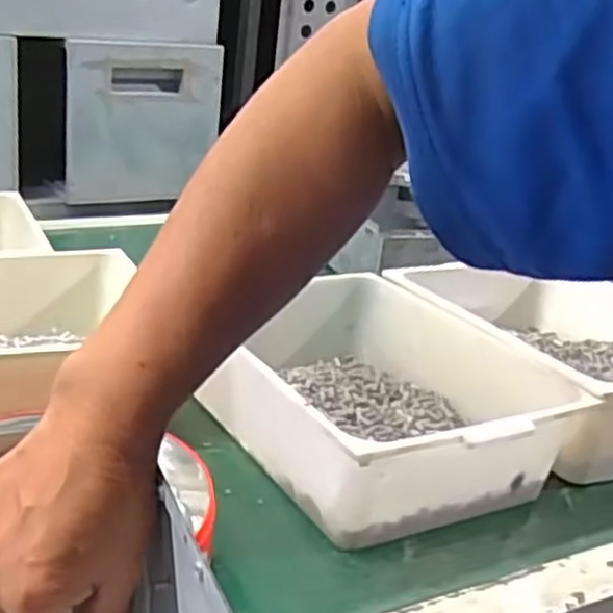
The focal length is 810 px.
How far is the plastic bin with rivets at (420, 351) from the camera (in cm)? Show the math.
Edge pixels: (314, 279), (527, 501)
Physical size ≈ 31.4 cm
Apparent size = sqrt((527 - 314)^2 + (501 - 279)^2) = 308 px
Depth = focal length * physical size / apparent size = 810 * 31.4 / 308 = 82.6 cm
